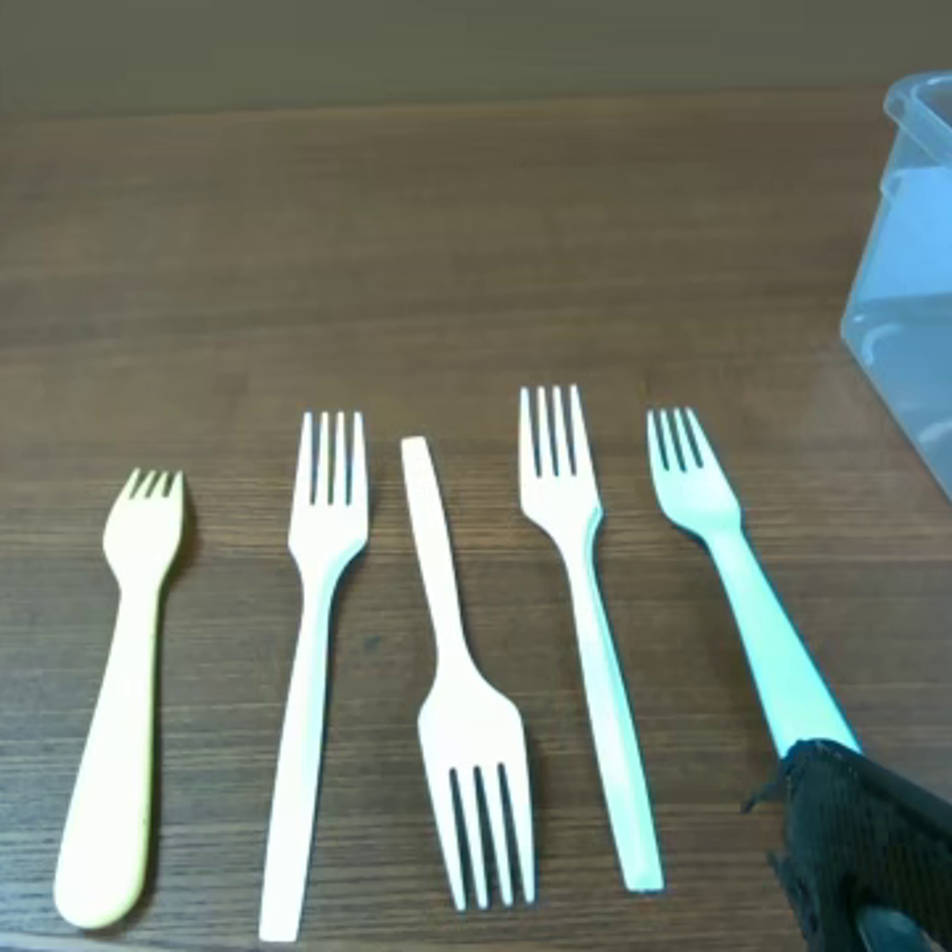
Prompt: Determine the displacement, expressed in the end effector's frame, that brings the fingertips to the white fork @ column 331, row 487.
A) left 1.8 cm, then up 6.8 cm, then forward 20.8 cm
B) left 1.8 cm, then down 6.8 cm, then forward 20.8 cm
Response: B

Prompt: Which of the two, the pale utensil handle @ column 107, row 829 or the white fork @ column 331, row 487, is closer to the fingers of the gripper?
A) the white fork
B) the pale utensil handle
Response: B

